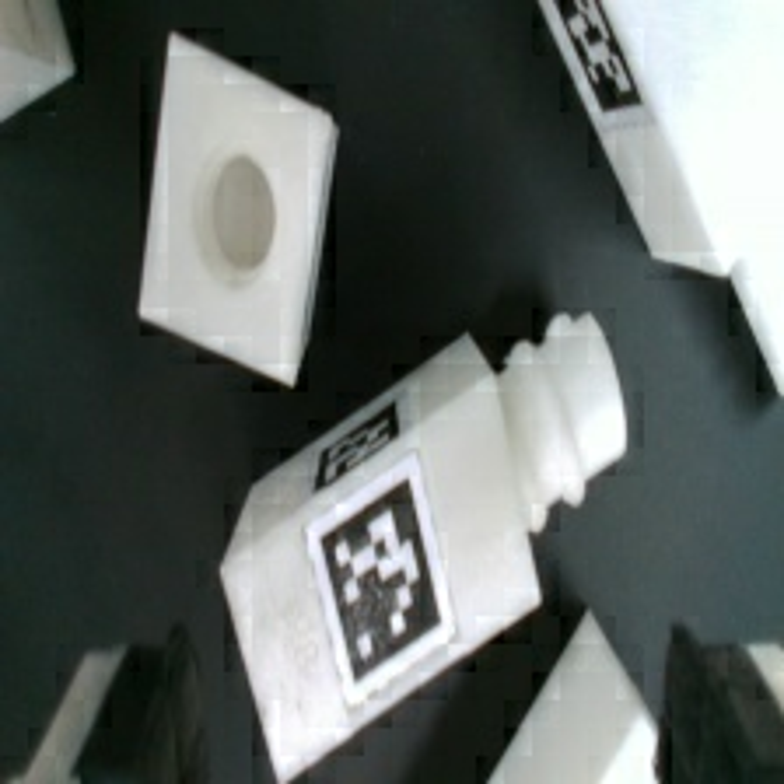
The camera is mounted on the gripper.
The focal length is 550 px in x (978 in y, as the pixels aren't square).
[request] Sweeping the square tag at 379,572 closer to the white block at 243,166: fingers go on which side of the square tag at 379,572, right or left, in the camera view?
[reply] right
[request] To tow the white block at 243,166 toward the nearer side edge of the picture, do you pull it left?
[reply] yes
